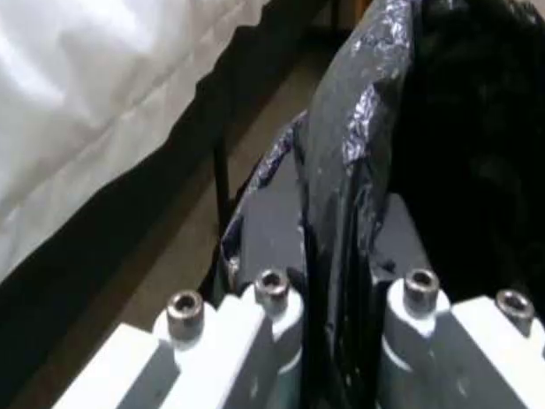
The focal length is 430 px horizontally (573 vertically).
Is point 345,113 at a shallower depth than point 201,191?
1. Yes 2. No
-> 1. Yes
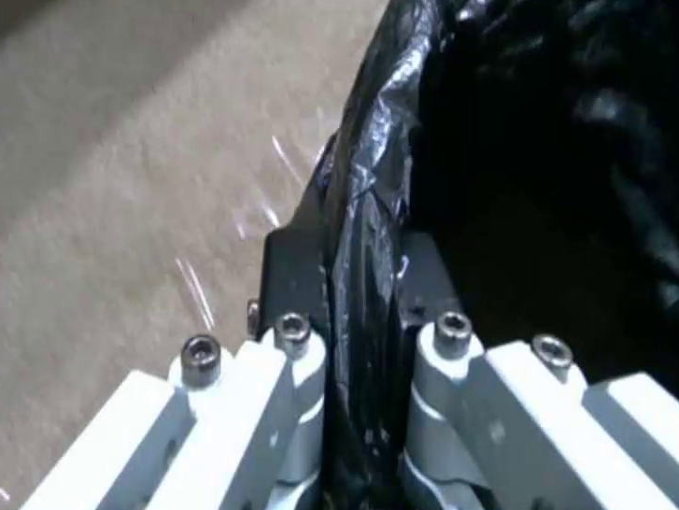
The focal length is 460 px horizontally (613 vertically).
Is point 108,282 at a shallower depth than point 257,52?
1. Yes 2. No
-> 1. Yes
